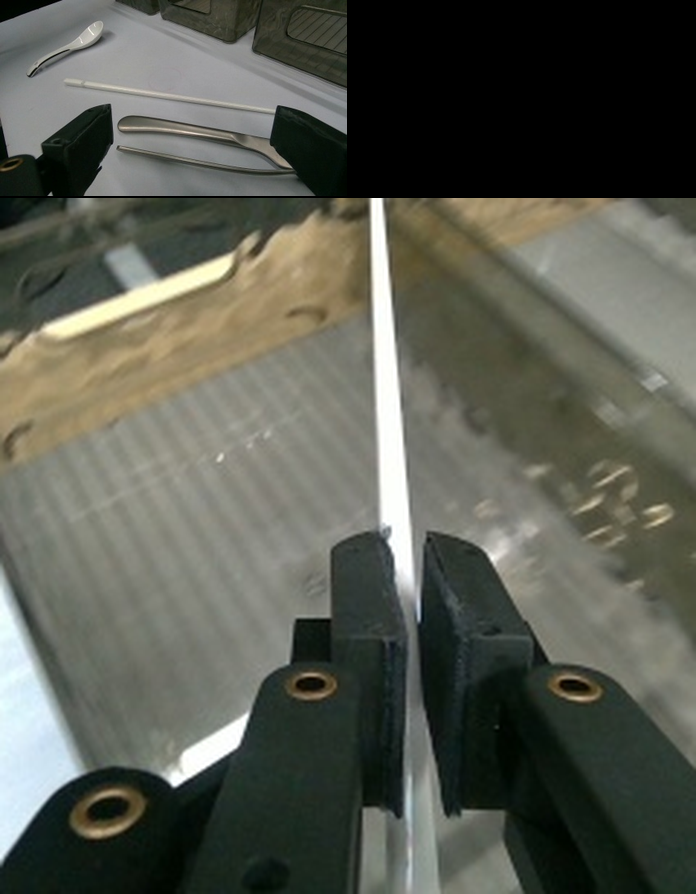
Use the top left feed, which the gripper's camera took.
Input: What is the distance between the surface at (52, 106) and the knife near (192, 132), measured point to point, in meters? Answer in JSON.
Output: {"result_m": 0.173}
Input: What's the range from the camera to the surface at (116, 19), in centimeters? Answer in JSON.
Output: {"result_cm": 34.0}
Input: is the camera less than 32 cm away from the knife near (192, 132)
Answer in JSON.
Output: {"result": true}
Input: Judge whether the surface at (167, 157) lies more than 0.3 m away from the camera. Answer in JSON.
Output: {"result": false}
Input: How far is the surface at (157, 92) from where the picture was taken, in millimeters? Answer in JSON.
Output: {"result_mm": 196}
